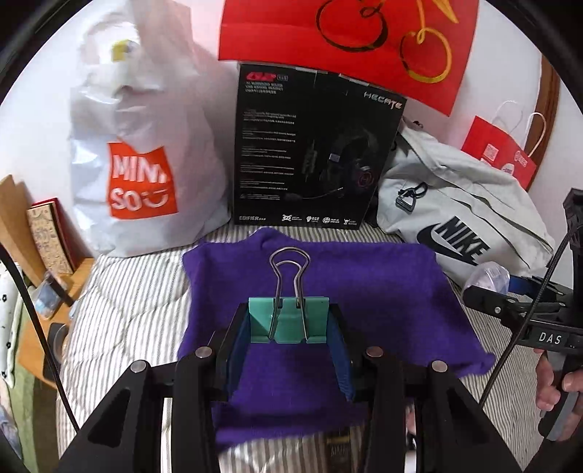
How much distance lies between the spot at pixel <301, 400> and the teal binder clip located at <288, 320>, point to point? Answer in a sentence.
Going straight from the spot at pixel <301, 400> to the teal binder clip located at <288, 320> covers 0.125 m.
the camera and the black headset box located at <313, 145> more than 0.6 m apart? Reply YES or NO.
NO.
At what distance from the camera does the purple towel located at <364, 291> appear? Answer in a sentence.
The estimated depth of the purple towel located at <364, 291> from the camera is 0.274 m.
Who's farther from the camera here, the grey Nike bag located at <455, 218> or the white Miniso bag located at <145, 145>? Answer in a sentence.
Of the grey Nike bag located at <455, 218> and the white Miniso bag located at <145, 145>, the one with the larger depth is the grey Nike bag.
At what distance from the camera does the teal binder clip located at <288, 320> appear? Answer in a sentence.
The teal binder clip located at <288, 320> has a depth from the camera of 0.111 m.
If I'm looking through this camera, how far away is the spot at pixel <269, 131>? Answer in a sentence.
Measured from the camera, the spot at pixel <269, 131> is 0.234 m away.
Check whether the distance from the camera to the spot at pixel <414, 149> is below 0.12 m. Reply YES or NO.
NO.
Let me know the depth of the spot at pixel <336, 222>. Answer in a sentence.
In camera coordinates, the spot at pixel <336, 222> has a depth of 0.352 m.
